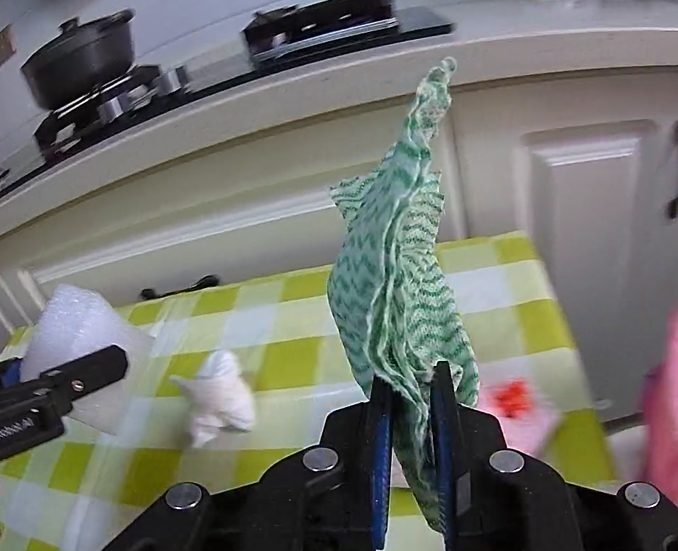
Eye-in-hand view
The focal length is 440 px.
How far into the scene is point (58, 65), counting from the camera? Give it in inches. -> 22.4 in
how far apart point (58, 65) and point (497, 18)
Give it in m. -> 0.686 m
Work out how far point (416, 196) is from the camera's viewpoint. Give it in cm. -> 11.1 cm
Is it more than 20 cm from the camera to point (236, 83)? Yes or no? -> yes
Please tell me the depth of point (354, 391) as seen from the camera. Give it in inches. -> 13.0 in
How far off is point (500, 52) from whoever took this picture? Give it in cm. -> 31.8 cm
